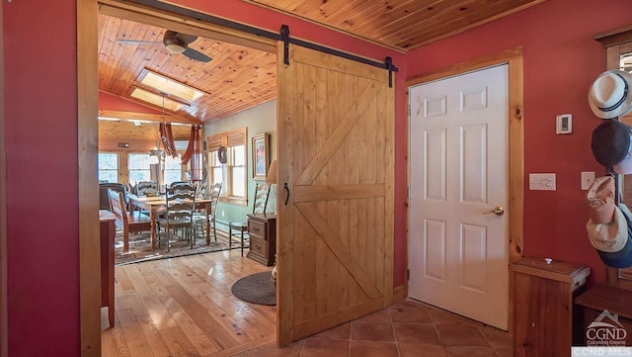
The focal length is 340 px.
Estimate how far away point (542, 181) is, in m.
2.444
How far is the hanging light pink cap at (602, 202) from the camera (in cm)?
190.9
